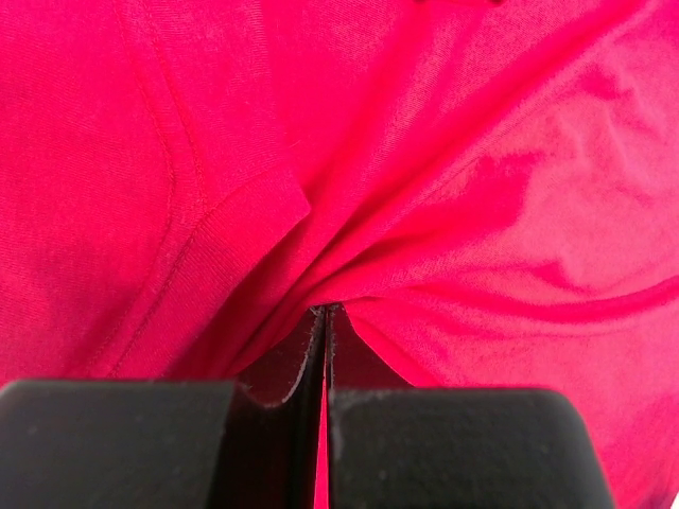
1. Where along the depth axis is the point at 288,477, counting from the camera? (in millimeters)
62 mm, roughly.
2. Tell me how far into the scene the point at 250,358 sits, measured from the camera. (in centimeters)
About 14.7 cm from the camera.
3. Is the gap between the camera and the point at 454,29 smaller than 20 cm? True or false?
true
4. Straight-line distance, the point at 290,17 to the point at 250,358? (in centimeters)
About 11.5 cm, straight-line.
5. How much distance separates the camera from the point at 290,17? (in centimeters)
13.0 cm or so.
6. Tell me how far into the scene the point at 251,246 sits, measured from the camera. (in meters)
Roughly 0.130 m.
